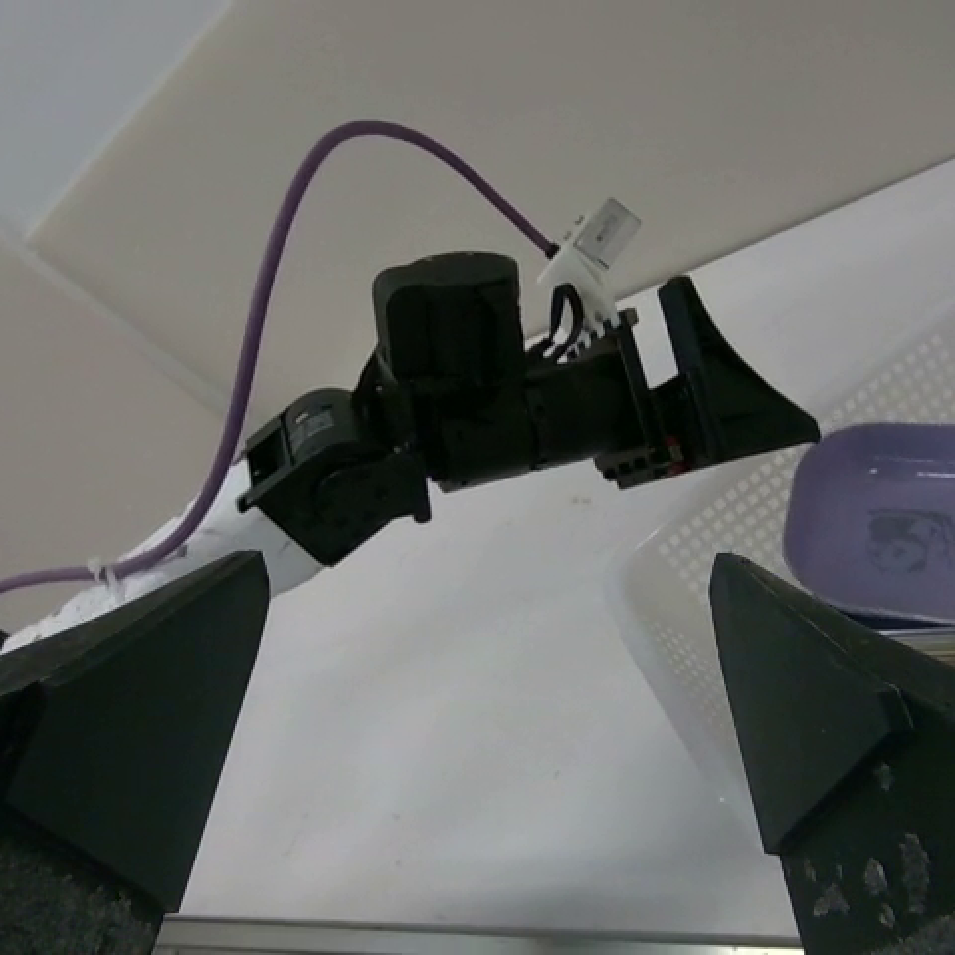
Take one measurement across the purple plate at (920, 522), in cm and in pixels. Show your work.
Real size: about 12.8 cm
Edge pixels: (916, 619), (927, 424)
Size in pixels = sqrt((927 - 916)^2 + (619 - 424)^2) = 195 px
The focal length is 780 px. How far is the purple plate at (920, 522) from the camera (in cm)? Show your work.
Depth = focal length * real size / size in pixels = 780 * 12.8 / 195 = 51.2 cm
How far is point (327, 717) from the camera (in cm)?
81.2
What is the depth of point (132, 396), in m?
1.104
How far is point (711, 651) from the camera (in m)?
0.579
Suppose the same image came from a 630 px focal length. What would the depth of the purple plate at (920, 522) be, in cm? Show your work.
Depth = focal length * real size / size in pixels = 630 * 12.8 / 195 = 41.4 cm
